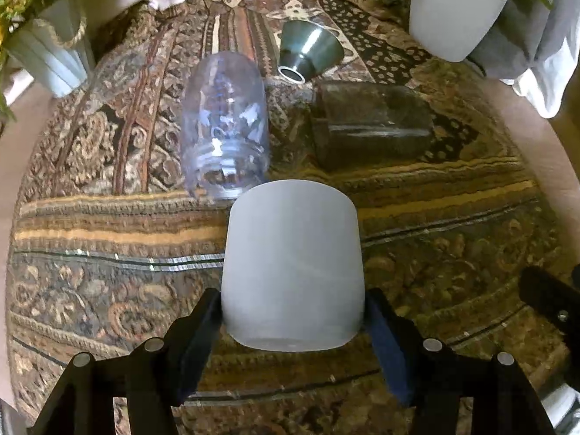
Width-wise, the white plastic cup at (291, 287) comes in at 0.061 meters.
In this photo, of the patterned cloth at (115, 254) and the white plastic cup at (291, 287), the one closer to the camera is the white plastic cup.
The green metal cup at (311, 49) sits 0.184 meters from the camera.
